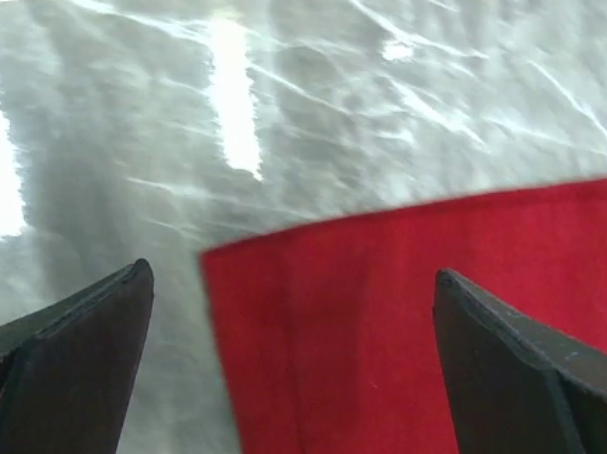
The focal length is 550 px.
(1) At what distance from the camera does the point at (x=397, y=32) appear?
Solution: 18.4 cm
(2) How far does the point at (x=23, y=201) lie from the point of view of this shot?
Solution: 15.9 cm
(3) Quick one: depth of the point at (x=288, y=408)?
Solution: 19.1 cm
